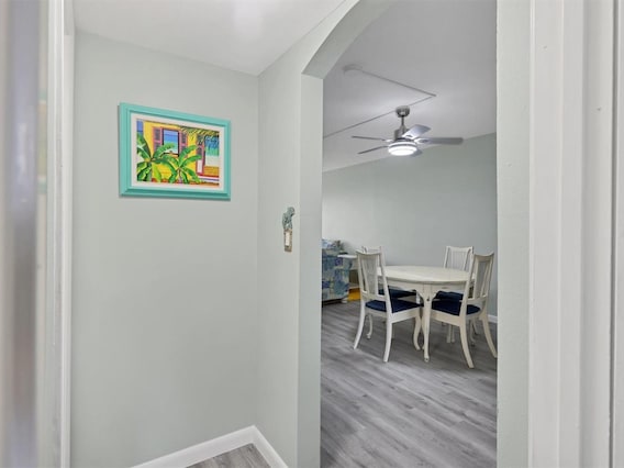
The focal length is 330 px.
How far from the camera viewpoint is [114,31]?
5.28 ft

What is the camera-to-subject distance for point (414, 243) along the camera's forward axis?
580 centimetres

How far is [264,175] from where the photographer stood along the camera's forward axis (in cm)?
202

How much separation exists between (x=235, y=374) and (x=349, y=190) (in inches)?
229

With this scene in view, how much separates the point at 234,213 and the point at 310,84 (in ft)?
2.81

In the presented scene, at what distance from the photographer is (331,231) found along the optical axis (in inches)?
320

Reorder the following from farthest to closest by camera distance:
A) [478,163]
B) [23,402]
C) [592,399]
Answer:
[478,163], [592,399], [23,402]

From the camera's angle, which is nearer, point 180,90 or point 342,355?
point 180,90

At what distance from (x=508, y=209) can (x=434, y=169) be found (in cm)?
515

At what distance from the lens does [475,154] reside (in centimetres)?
489

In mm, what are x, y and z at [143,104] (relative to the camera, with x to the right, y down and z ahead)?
(-891, -681, 1752)

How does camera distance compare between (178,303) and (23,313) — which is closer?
(23,313)

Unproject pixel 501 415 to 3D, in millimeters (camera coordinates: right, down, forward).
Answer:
(398, 382, 704)

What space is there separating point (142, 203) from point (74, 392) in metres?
0.98

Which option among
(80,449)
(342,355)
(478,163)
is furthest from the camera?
(478,163)

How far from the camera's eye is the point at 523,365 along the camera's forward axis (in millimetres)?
658

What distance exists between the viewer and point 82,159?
1620 mm

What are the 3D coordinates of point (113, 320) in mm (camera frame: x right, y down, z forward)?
(-1023, 445, 1709)

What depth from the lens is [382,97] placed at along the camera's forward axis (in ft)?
11.0

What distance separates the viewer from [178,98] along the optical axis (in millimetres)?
1844

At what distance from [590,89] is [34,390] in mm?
703

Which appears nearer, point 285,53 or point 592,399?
point 592,399

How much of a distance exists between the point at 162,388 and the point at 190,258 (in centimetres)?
73
